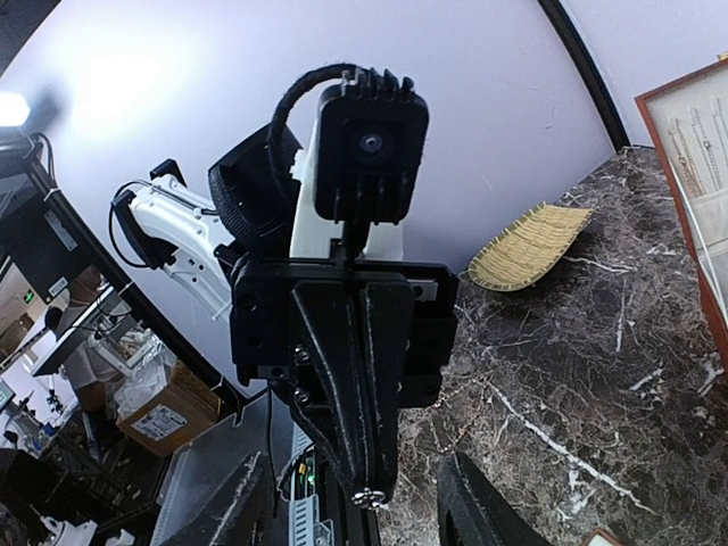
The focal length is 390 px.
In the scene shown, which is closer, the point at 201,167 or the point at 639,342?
the point at 639,342

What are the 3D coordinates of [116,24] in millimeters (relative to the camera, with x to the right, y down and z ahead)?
(-436, -459, 525)

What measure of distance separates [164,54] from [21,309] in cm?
615.1

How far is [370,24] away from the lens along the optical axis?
0.59 m

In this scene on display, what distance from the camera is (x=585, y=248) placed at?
0.51 metres

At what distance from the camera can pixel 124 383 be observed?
0.80 meters

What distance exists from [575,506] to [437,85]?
25.86 inches

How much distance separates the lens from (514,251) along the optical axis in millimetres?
606

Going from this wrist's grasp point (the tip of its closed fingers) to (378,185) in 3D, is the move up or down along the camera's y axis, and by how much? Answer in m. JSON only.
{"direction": "up", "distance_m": 0.082}

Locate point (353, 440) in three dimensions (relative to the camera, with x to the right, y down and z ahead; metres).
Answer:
(0.000, 0.047, 0.103)

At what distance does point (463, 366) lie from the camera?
19.61 inches

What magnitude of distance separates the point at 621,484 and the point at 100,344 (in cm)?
106.0

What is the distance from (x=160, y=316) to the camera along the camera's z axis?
726mm

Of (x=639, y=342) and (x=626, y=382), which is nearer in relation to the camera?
(x=626, y=382)

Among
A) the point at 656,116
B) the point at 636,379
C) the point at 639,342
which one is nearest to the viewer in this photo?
the point at 656,116

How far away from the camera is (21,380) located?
2.29 m

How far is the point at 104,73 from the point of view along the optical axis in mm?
555

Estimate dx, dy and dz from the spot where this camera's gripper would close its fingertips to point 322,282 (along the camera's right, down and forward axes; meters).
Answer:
(-0.012, -0.049, 0.051)

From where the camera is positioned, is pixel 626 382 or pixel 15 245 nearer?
pixel 626 382

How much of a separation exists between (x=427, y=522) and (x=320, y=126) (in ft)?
1.24

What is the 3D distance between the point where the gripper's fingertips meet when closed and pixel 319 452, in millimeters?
483

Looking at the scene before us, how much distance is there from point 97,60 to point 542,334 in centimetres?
86.2

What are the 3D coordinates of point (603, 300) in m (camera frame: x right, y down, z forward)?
(0.309, 0.033, 0.413)

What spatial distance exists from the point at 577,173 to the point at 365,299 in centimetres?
76.9

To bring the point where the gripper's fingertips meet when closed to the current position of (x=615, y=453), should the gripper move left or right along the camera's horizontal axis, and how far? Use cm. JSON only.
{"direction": "right", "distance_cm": 23.2}

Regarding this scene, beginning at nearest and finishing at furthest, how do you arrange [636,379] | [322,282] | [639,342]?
[322,282] → [636,379] → [639,342]

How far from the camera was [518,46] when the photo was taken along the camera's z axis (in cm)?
61.6
